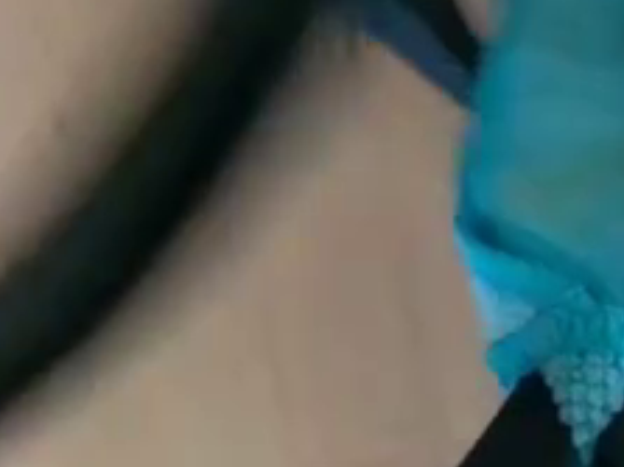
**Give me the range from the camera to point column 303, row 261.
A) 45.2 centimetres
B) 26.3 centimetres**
B

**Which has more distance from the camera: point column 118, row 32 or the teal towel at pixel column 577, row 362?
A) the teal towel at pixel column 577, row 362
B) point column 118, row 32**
B

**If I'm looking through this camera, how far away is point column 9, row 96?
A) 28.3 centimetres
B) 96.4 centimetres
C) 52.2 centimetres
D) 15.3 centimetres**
A

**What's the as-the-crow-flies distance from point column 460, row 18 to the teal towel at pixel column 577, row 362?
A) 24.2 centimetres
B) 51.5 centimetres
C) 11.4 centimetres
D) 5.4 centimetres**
C

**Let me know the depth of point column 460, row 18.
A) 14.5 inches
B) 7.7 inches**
B

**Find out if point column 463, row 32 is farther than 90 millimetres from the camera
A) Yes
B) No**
A

